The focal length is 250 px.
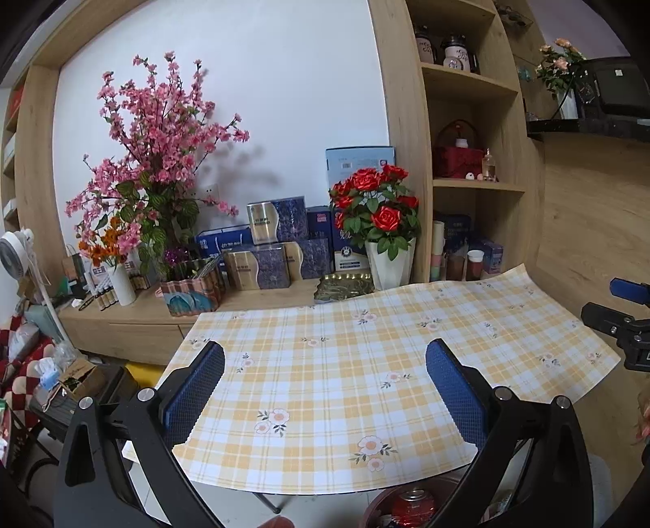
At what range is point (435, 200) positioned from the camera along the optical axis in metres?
1.002

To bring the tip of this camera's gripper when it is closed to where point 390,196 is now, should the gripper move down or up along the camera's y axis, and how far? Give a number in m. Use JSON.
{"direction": "up", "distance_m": 0.237}

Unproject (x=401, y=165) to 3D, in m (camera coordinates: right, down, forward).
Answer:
(0.293, -0.394, 0.849)

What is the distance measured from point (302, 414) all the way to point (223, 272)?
0.744 metres

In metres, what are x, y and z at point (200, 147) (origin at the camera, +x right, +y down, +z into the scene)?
(-0.553, -0.551, 0.931)

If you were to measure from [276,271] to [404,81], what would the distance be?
0.836 metres

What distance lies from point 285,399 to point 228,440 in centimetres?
14.2

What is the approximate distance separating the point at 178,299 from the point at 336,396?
26.16 inches

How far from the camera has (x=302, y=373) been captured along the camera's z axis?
0.507 metres

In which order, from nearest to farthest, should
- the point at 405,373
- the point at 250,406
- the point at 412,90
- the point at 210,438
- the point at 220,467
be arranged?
the point at 220,467
the point at 210,438
the point at 250,406
the point at 405,373
the point at 412,90

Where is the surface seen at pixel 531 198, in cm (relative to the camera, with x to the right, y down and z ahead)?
(76.8, -26.3, 65.5)

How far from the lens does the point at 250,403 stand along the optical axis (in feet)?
1.407

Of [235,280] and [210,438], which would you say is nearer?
[210,438]

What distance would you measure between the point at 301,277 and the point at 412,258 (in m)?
0.442

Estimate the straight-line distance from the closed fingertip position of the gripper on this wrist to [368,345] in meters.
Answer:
0.474

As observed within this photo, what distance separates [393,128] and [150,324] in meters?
1.247

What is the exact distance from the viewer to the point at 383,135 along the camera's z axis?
3.068ft

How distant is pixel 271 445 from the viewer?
0.340 meters

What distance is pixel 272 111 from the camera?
2.917ft

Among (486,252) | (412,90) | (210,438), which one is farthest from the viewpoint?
(486,252)

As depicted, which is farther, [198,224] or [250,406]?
[198,224]

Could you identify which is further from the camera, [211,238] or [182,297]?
[211,238]

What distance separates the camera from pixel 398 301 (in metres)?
0.738

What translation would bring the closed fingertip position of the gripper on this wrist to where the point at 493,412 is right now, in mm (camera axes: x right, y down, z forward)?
(57, 13, -72)

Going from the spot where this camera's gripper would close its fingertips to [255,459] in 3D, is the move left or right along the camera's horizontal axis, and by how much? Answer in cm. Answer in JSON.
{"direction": "left", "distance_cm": 11.1}

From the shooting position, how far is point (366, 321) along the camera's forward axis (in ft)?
2.172

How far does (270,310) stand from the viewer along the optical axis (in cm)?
75.3
